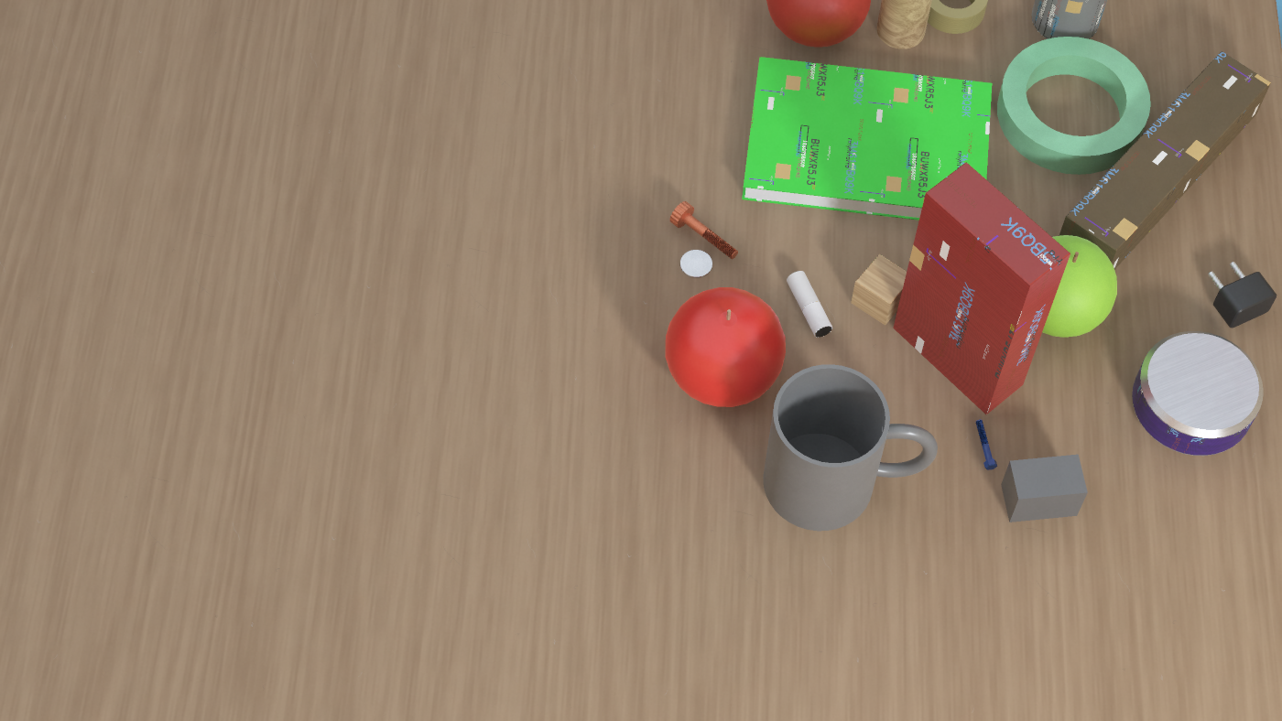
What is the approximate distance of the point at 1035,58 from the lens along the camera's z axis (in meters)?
1.619

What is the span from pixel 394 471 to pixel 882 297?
1.195 ft

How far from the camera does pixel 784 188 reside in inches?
61.56

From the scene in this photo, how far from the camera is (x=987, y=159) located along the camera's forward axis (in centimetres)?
158.0

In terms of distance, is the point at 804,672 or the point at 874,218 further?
the point at 874,218

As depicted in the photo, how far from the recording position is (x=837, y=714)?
4.529 ft

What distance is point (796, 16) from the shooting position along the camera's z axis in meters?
1.601

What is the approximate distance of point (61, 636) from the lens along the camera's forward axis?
1.397 meters

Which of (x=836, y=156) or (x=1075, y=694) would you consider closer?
(x=1075, y=694)

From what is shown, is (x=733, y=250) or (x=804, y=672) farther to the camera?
(x=733, y=250)

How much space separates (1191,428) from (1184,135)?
242mm

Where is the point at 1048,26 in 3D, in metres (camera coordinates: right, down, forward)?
(0.315, -0.258, 1.643)

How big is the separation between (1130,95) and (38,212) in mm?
820

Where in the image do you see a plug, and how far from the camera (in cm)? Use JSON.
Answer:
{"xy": [1243, 297], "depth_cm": 151.4}

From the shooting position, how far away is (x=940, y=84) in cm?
161.4

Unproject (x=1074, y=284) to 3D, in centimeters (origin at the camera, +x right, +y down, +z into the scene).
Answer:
(30.1, -5.3, 147.2)

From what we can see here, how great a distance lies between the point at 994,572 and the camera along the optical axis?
1433mm

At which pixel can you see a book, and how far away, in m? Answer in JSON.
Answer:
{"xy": [861, 136], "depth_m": 1.588}

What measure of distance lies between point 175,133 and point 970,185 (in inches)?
23.99
